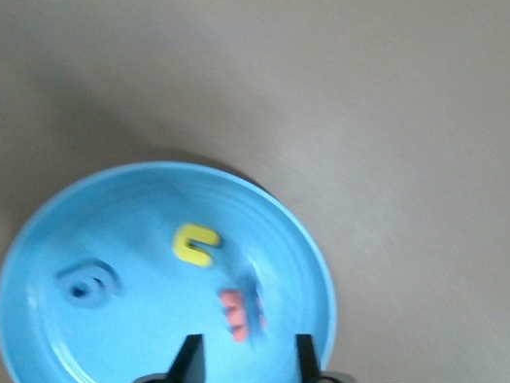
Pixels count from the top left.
Estimate the distance from the camera to the blue plate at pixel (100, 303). Roughly is fine.
Approximately 0.24 meters.

Q: lateral offset of the blue plate from the end effector's fingertips. Roughly is fine.
0.10 meters to the left.

